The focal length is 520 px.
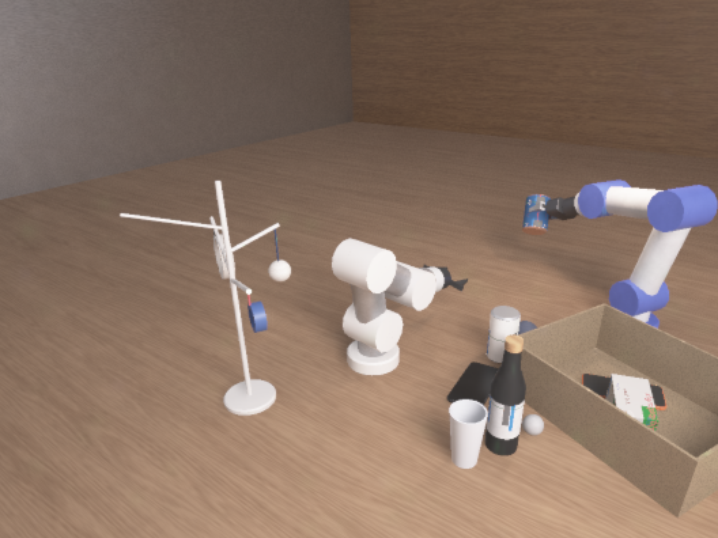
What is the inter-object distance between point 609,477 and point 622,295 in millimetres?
537

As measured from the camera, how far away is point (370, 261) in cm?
102.7

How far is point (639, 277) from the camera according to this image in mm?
1222

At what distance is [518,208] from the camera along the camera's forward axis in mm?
2231

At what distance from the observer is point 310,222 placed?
2132 mm

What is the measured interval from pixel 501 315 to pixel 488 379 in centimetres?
14.5

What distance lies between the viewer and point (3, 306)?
1.520 meters

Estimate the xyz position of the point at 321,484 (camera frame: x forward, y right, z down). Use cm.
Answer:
(87.8, -6.4, 37.1)

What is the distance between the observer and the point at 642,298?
122.2 cm

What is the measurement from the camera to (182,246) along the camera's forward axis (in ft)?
6.290

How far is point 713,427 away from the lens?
97.0 cm

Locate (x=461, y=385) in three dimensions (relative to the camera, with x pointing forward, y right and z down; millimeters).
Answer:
(1105, 222, 252)

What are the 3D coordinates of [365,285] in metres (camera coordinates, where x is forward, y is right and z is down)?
(1.046, 0.013, 0.035)

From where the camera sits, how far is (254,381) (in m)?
1.132

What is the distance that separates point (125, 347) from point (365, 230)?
1.009 m

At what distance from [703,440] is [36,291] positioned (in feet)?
5.831

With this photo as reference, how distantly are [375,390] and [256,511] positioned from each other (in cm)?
37.0
